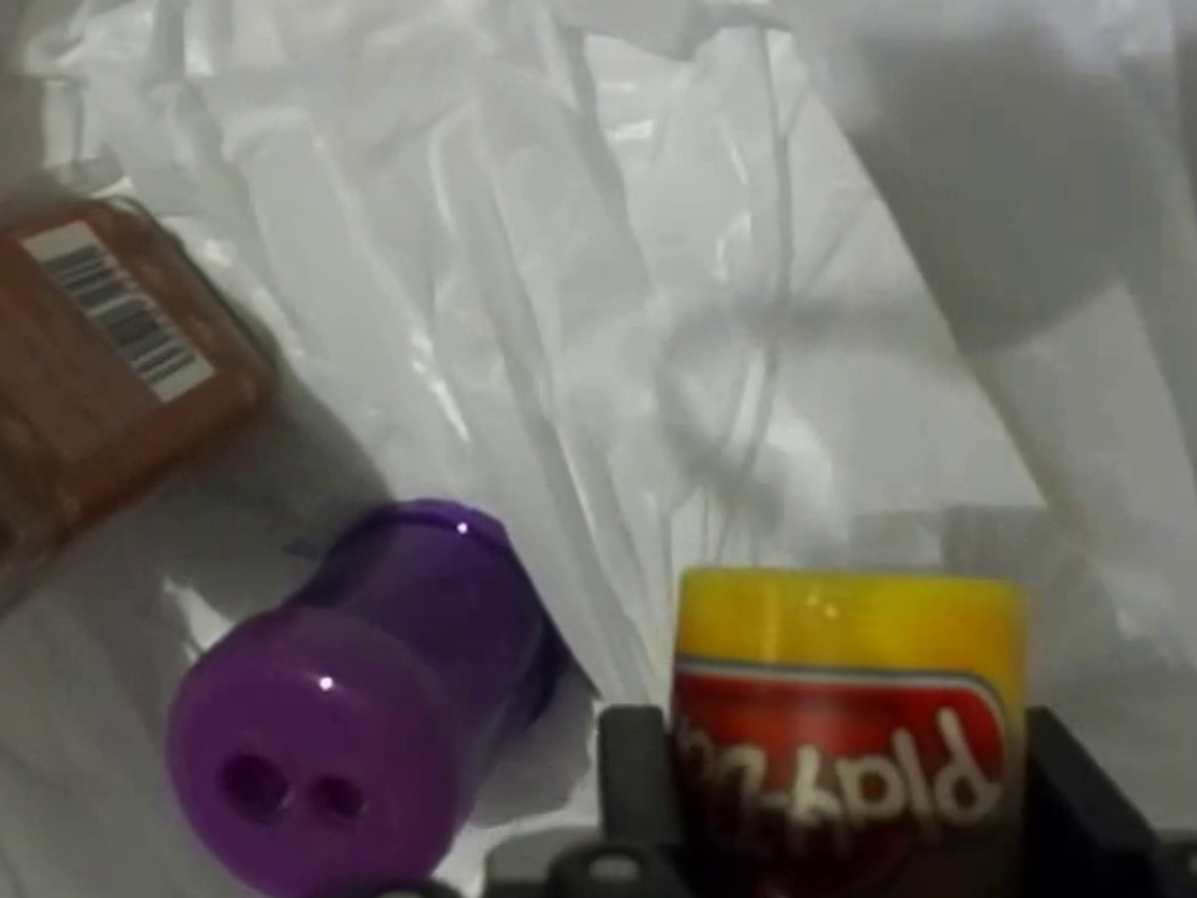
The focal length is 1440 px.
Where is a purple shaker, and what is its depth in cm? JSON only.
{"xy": [350, 708], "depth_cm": 19.3}
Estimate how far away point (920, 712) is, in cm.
14.0
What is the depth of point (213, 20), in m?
0.205
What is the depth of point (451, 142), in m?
0.209
